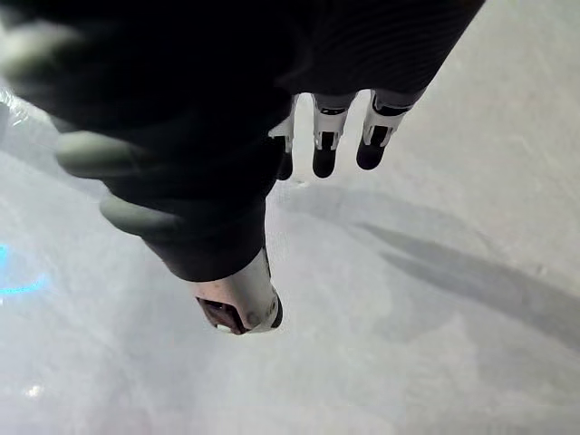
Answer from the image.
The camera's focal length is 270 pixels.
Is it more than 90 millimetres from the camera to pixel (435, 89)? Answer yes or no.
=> yes
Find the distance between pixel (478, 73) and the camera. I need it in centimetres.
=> 19.2 centimetres.
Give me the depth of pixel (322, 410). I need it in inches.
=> Looks like 7.0 inches.
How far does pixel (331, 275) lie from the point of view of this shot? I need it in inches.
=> Pixel (331, 275) sits about 7.1 inches away.
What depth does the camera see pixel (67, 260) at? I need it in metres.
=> About 0.159 metres.
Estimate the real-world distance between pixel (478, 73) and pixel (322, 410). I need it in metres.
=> Approximately 0.254 metres.
